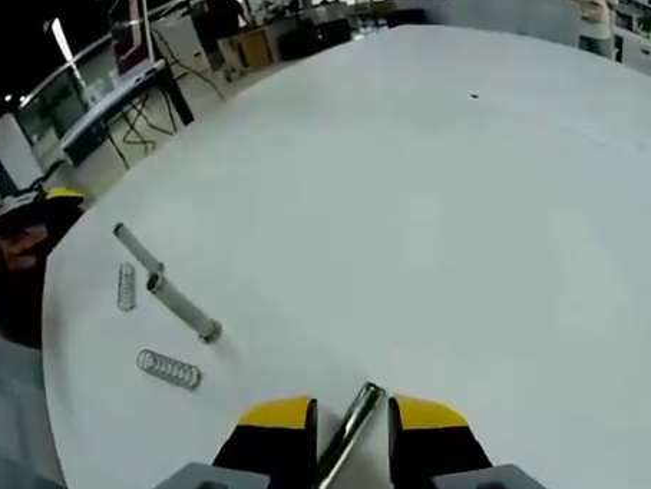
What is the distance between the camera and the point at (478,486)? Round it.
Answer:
5cm
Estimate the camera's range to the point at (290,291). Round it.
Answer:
19cm
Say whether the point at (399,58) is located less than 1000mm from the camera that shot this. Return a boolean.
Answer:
True
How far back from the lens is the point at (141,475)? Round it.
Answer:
12cm
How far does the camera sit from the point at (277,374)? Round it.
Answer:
15cm
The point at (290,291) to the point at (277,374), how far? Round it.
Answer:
5cm
